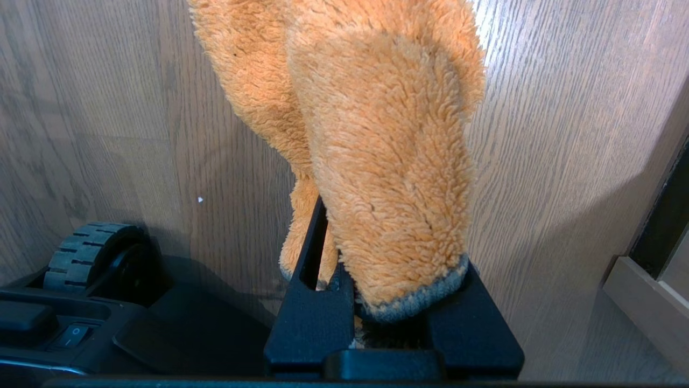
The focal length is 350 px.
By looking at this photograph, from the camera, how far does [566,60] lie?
390 mm

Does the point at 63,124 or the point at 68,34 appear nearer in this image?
the point at 68,34

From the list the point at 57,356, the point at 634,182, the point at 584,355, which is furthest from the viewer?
the point at 584,355

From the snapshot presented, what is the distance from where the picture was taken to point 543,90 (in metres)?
0.40

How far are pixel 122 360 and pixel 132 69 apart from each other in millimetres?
327

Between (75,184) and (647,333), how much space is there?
783 millimetres

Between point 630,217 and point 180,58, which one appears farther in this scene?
point 630,217

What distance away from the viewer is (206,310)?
0.47 metres

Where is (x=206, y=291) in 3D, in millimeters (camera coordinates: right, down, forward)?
(-217, 155, 542)

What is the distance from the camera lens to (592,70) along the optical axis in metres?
0.39

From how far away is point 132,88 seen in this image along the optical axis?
42.5 cm

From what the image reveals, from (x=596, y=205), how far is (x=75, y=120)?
0.71m

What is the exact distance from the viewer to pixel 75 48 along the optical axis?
41.0 centimetres

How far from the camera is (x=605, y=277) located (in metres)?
0.52

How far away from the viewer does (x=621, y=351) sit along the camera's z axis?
1.912 feet

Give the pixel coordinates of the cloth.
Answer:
(377, 162)

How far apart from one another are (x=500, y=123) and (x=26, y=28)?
0.58 metres

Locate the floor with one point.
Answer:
(135, 108)

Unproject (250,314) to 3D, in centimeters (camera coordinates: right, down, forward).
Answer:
(-15.2, 19.6, 55.7)
